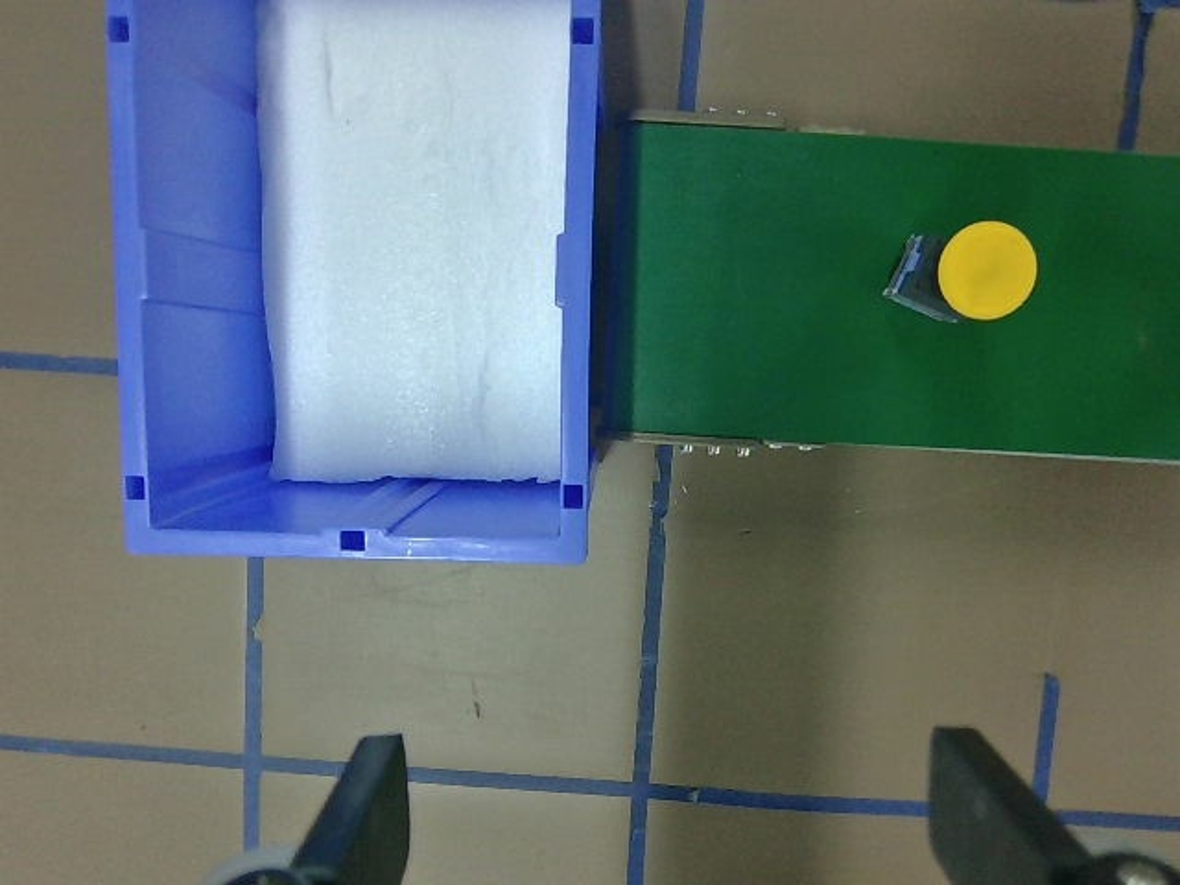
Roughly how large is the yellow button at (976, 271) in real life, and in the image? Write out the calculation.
Real size ~ 4.3 cm
Edges: (939, 271), (1037, 271)
Size in the image = 1037 - 939 = 98 px
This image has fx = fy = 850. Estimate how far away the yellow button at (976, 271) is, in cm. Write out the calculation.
Distance = focal length * real size / size in the image = 850 * 4.3 / 98 = 37.3 cm
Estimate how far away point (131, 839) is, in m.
0.530
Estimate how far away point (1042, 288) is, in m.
0.411
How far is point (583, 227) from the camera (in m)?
0.359
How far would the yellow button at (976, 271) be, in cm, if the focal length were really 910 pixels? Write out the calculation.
Distance = focal length * real size / size in the image = 910 * 4.3 / 98 = 39.9 cm
